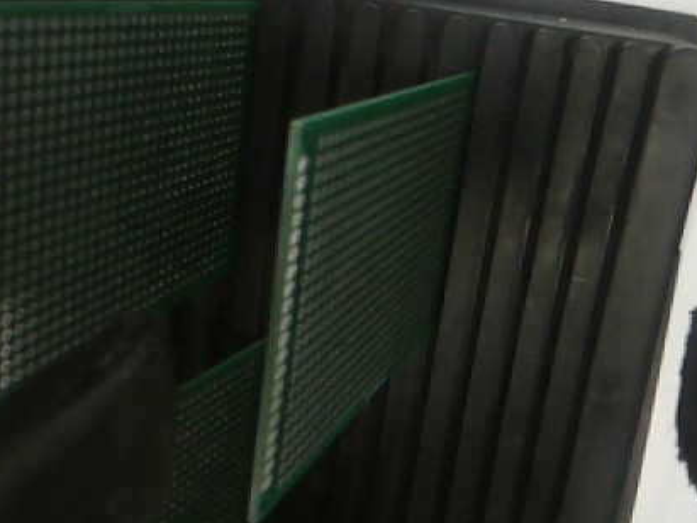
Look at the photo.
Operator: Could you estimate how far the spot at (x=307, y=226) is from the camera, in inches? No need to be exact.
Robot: Depth: 4 in.
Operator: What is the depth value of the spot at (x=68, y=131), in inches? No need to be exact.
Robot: Roughly 5 in.
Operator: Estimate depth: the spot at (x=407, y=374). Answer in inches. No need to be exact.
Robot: 8 in, roughly.
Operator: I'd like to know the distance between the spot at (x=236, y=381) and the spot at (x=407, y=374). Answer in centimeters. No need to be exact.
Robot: About 4 cm, straight-line.
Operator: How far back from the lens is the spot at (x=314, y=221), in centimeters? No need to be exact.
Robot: I'd say 11 cm.
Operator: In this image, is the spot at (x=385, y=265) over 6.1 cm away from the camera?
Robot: Yes.
